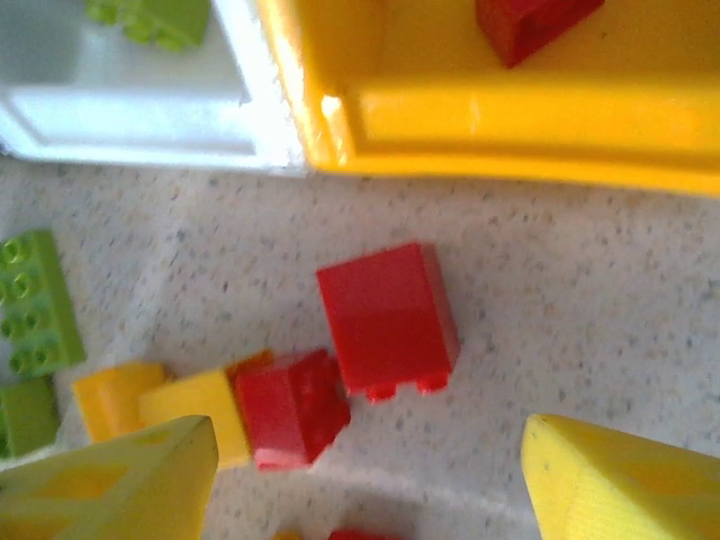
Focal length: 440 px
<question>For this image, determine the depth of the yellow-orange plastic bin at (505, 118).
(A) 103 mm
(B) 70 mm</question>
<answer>A</answer>
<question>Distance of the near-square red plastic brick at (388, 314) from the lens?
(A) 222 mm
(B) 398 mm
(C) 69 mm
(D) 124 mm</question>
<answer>D</answer>
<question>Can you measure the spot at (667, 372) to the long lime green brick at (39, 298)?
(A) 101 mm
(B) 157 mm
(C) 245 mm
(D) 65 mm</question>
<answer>C</answer>
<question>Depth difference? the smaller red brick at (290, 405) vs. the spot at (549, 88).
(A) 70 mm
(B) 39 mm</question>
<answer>B</answer>
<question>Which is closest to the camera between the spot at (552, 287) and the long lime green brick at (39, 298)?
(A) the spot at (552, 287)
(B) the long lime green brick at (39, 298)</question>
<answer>A</answer>
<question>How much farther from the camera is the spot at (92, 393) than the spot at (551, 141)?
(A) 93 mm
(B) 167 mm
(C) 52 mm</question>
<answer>C</answer>
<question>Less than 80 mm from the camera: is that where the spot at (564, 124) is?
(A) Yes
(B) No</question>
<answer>B</answer>
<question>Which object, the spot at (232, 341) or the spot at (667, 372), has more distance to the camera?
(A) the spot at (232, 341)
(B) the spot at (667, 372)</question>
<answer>A</answer>
